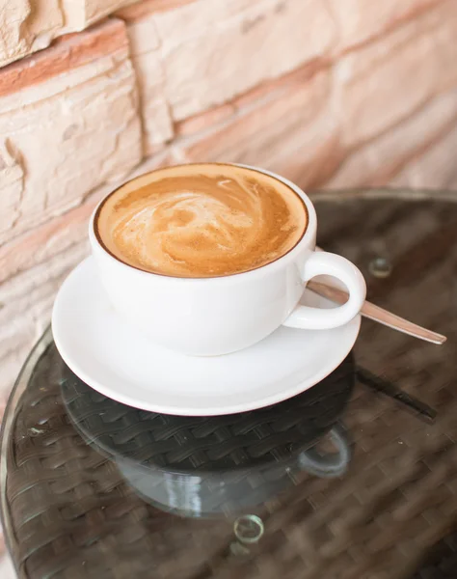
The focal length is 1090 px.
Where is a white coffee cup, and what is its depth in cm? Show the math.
Position in the image: (229, 296)
Edge pixels: (112, 304), (364, 285)
Apparent size = sqrt((364 - 112)^2 + (304 - 285)^2) = 253 px
Physical size ≈ 11.9 cm
Depth = focal length * physical size / apparent size = 1090 * 11.9 / 253 = 51.3 cm
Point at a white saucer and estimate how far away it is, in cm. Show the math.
Position in the image: (182, 373)
Edge pixels: (55, 342), (327, 373)
Apparent size = sqrt((327 - 55)^2 + (373 - 342)^2) = 274 px
Physical size ≈ 13.3 cm
Depth = focal length * physical size / apparent size = 1090 * 13.3 / 274 = 52.9 cm
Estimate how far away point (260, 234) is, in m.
0.533
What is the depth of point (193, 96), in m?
0.671
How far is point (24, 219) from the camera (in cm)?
59.9
